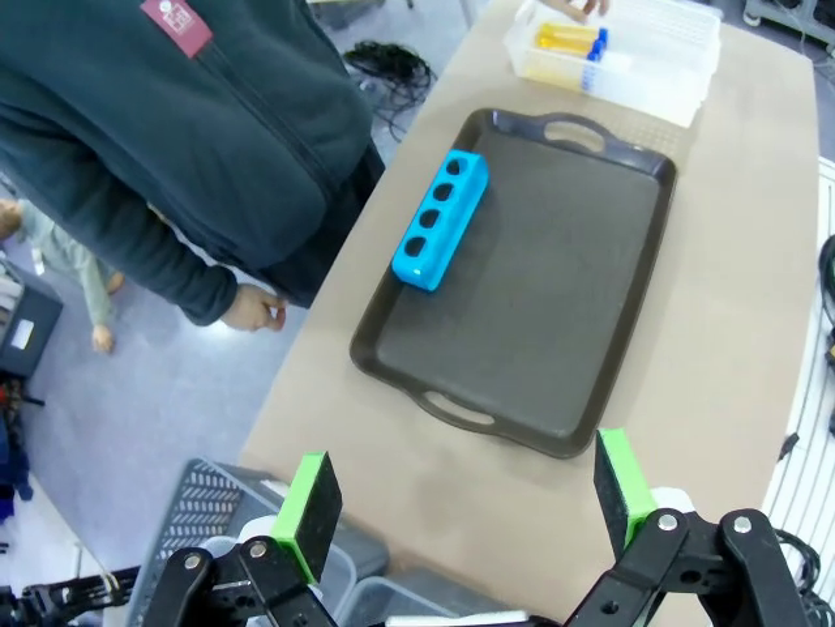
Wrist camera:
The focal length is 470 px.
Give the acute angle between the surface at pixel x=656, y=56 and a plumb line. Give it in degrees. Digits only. 87
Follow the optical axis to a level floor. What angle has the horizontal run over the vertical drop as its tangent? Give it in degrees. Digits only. 24
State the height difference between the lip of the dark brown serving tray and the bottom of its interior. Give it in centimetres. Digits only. 2.4
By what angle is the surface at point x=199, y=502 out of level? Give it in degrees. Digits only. 87
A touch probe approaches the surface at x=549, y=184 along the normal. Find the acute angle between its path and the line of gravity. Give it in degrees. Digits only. 1
